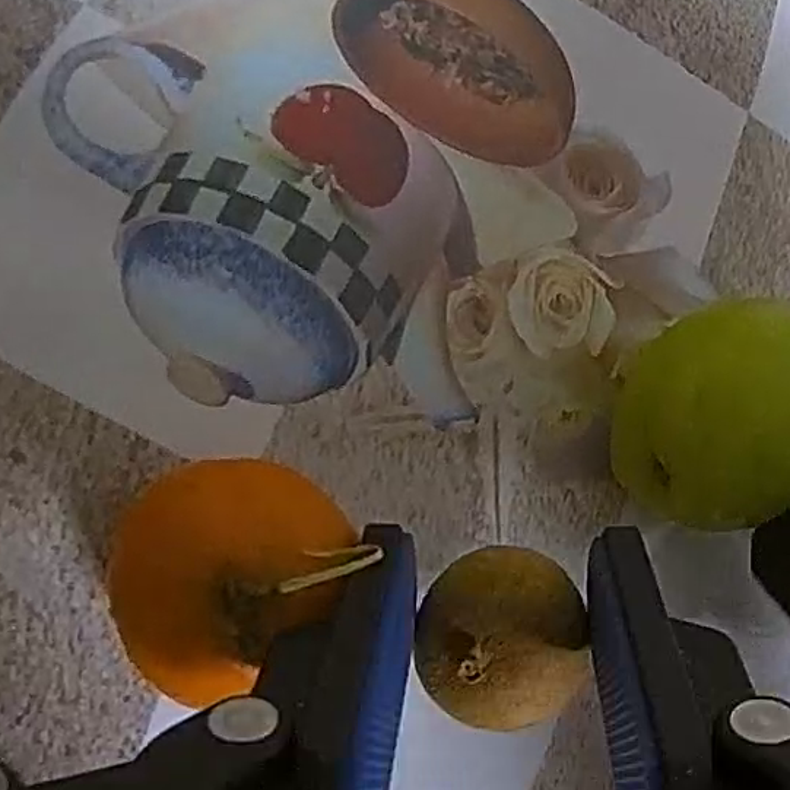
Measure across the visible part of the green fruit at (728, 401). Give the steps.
Real size ≈ 3.9 cm
Edges: (728, 301), (728, 529)
Apparent size = 529 - 301 = 228 px
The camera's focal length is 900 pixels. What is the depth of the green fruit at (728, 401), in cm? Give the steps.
Distance from the camera = focal length · real size / apparent size = 900 · 3.9 / 228 = 15.4 cm
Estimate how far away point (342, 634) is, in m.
0.09
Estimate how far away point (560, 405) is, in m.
0.17
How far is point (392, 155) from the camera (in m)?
0.16
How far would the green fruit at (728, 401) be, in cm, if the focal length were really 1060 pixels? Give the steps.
Distance from the camera = focal length · real size / apparent size = 1060 · 3.9 / 228 = 18.1 cm
